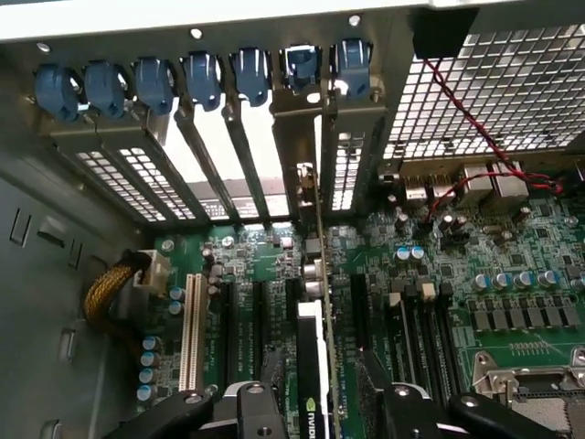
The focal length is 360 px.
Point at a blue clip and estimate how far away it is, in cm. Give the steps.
Pixel: (56, 93)
Opposite edges: (56, 66), (56, 118)
Size in the image = 118 - 66 = 52 px
Actual size ~ 2.0 cm
Distance = focal length * actual size / size in the image = 360 * 2.0 / 52 = 13.8 cm
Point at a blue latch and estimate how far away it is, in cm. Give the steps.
Pixel: (153, 81)
Opposite edges: (149, 58), (158, 114)
Size in the image = sqrt((158 - 149)**2 + (114 - 58)**2) = 57 px
Actual size ~ 2.1 cm
Distance = focal length * actual size / size in the image = 360 * 2.1 / 57 = 13.3 cm
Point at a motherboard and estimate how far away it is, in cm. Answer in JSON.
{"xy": [476, 308], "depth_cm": 21.8}
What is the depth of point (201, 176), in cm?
19.4
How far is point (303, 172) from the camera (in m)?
0.185
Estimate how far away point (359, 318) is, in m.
0.216
